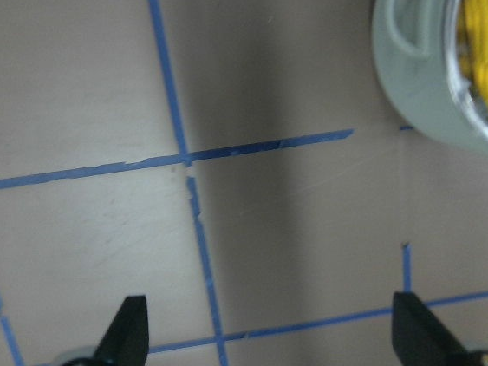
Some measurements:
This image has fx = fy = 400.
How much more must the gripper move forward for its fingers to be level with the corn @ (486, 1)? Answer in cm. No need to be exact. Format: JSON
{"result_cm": 18}
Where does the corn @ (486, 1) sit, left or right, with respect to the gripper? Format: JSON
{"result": "right"}
